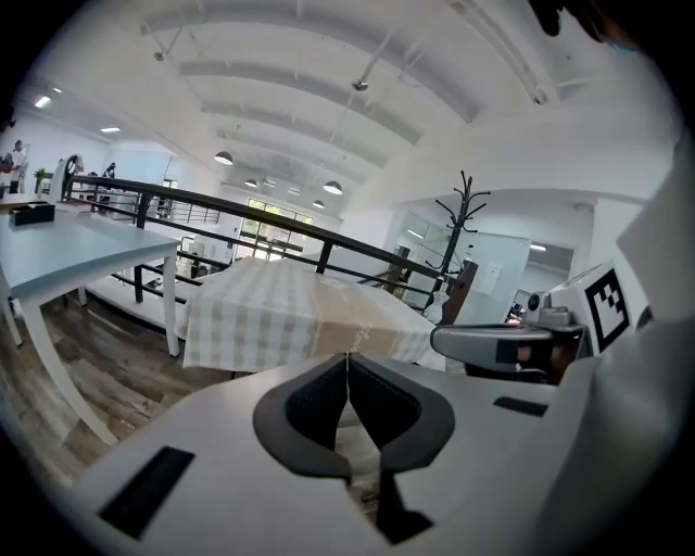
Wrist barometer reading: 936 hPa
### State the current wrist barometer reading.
936 hPa

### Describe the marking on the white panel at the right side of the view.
It has a black and white square marker with a blocky pattern.

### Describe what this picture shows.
A fisheye view past a gripper's dark jaws shows a bright indoor space with tables, a dark railing, a coat rack and a white arched ceiling.

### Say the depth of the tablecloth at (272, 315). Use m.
0.433

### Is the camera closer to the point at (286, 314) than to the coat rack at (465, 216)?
yes

